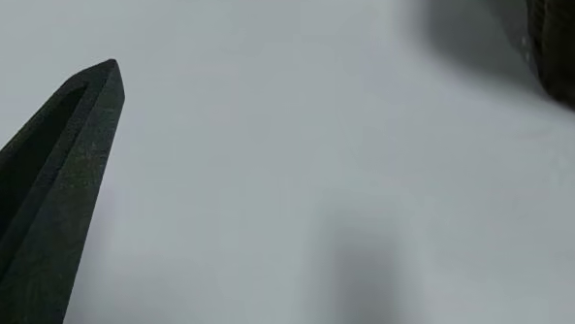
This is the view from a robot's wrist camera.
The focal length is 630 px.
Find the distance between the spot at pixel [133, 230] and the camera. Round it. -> I'd say 22 cm.
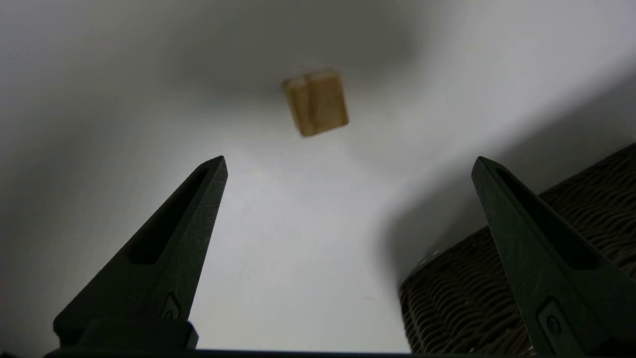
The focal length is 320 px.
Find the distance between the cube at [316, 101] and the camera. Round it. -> I'd say 16 cm.
